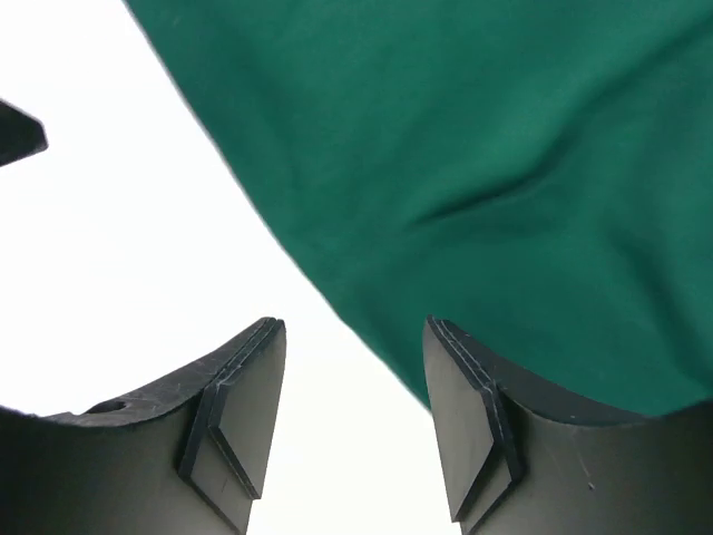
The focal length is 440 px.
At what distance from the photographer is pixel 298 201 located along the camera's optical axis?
24.7cm

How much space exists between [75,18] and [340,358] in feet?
0.952

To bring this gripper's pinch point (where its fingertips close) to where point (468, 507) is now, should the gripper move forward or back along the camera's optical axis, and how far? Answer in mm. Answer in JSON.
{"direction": "back", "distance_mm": 53}

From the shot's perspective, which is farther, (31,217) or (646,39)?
(31,217)

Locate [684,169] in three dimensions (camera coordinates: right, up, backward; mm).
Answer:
(146, 42, -191)

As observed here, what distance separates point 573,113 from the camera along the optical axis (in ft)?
0.626

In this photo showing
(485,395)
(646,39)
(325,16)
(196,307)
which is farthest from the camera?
(196,307)

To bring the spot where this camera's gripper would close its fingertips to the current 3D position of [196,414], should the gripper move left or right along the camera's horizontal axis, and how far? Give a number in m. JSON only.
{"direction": "left", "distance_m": 0.023}

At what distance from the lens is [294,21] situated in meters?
0.249

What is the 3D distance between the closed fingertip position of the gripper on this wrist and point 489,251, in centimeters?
9.8

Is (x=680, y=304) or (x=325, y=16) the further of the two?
(x=325, y=16)

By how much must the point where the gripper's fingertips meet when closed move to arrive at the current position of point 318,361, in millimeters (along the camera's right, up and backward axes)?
(-20, -42, -128)

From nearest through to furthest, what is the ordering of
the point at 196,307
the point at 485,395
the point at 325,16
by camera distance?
the point at 485,395 → the point at 325,16 → the point at 196,307

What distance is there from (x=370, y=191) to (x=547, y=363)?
0.395 ft

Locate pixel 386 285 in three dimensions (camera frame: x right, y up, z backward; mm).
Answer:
(16, -10, -225)

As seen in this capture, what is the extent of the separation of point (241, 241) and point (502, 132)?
0.169 meters

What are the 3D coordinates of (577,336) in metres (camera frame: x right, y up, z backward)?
(0.104, -0.033, -0.203)

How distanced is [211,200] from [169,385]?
0.218 meters

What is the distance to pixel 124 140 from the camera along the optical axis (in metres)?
0.295

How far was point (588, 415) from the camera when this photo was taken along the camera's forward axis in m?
0.065

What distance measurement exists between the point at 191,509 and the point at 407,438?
8.56 inches

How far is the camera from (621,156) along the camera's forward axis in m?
0.196

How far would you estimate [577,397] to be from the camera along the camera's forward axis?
0.080m

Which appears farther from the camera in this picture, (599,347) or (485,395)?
(599,347)

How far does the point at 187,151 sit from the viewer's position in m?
0.285

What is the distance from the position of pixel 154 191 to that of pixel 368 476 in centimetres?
23.4

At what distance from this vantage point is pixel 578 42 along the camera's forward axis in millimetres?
188
